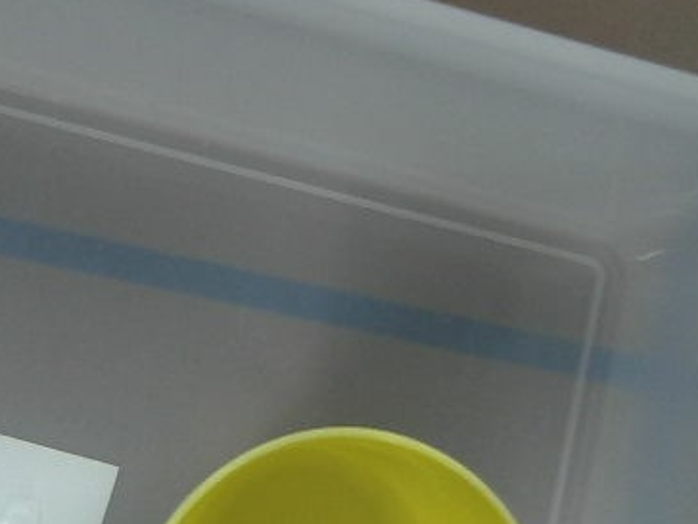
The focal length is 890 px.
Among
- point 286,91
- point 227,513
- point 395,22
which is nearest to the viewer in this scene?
point 395,22

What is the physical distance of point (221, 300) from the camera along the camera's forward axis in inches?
9.70

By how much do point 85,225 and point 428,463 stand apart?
0.380ft

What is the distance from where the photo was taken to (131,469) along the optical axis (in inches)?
9.35

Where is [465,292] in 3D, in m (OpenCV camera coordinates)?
(0.033, 0.009, 0.259)

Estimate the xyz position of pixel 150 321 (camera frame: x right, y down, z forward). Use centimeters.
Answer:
(-5.4, 1.6, 24.2)

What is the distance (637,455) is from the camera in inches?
10.06

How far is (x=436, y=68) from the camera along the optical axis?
17.4 centimetres

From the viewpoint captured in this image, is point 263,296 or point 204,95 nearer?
point 204,95

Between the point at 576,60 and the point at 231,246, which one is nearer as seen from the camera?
the point at 576,60

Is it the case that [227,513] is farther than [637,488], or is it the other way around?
[637,488]

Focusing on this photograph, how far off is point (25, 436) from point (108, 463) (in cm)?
2.3

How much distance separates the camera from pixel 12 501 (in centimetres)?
23.1

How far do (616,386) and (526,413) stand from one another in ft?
0.091

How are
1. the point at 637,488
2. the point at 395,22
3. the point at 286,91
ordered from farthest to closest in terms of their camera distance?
the point at 637,488 > the point at 286,91 > the point at 395,22

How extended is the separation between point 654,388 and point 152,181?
14.9cm

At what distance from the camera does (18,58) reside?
22.8 cm

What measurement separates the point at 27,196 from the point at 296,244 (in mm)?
75

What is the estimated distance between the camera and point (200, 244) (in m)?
0.247

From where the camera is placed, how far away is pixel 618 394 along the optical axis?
0.863 feet

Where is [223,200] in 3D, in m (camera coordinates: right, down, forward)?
(-0.035, -0.017, 0.249)

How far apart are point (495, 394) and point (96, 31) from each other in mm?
147

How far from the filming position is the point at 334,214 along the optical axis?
0.835 ft
